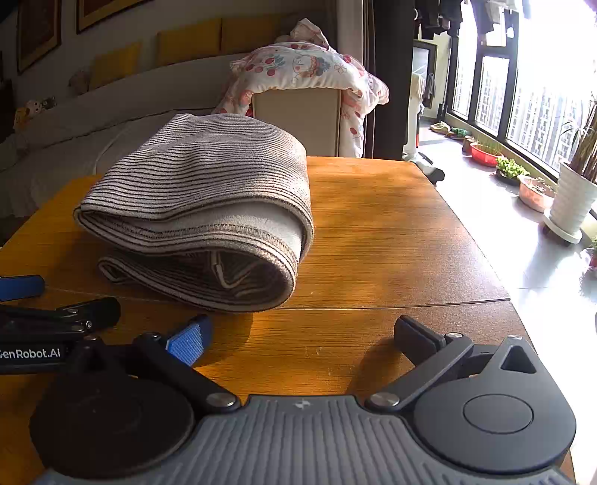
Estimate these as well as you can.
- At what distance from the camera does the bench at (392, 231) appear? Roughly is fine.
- 23 centimetres
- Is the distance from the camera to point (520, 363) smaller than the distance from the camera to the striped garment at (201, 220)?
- yes
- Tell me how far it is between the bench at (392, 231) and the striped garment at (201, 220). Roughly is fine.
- 16 centimetres
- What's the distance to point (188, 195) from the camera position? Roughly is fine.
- 16 centimetres
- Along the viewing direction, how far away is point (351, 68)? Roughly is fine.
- 61 centimetres
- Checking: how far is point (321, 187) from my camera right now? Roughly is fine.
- 30 centimetres
